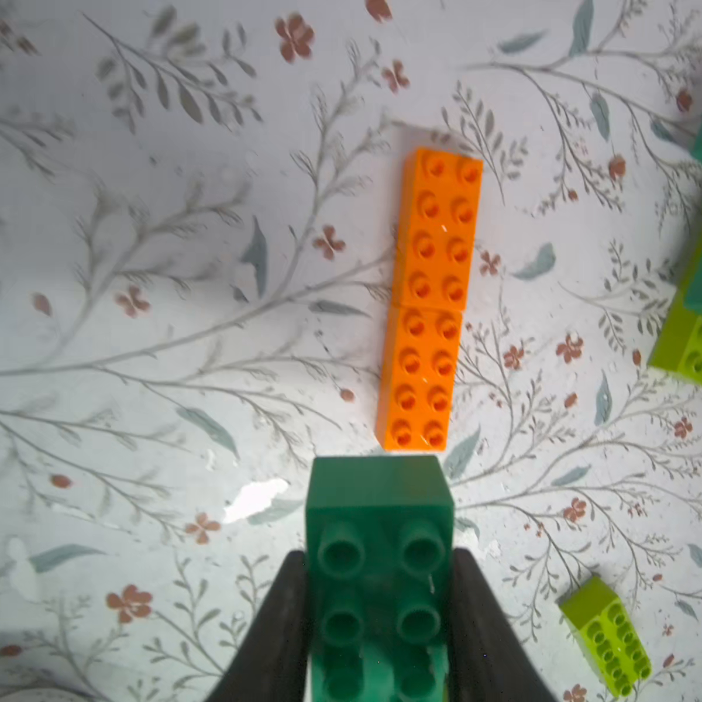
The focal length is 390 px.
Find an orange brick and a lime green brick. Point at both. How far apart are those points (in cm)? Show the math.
Orange brick: pixel (424, 332), depth ≈ 17.6 cm
Lime green brick: pixel (595, 615), depth ≈ 23.4 cm
Gap across the image ≈ 19.1 cm
Depth gap = 23.4 - 17.6 = 5.8 cm
Straight-line distance = sqrt(gap across the image^2 + depth gap^2) = sqrt(19.1^2 + 5.8^2) = 20.0 cm
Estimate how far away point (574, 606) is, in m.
0.244
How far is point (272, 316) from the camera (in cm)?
18.0
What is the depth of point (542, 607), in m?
0.244
